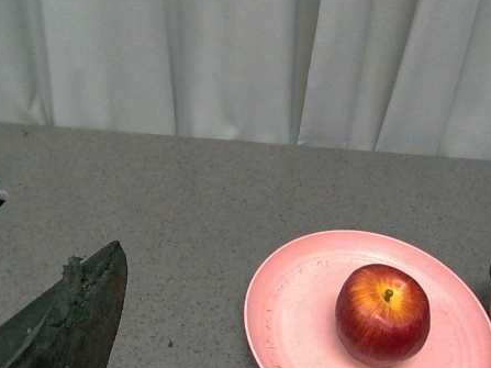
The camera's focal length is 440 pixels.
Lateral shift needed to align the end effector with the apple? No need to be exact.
Right 85 millimeters
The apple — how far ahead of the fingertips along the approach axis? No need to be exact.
Approx. 169 millimeters
